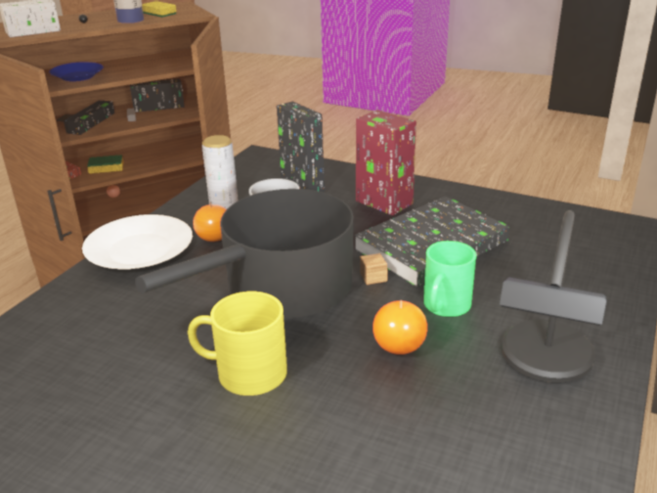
the pot located at (279, 230) z-depth: 1.19 m
depth at the spot at pixel (146, 193): 2.51 m
proximity winner the box located at (301, 146) vs the spot at pixel (388, 469): the spot at pixel (388, 469)
lens-to-plate located at (137, 242) distance: 1.25 m
the spot at pixel (442, 224) camera distance: 1.22 m
the spot at pixel (146, 193) to the plate located at (137, 242) dist: 1.31 m
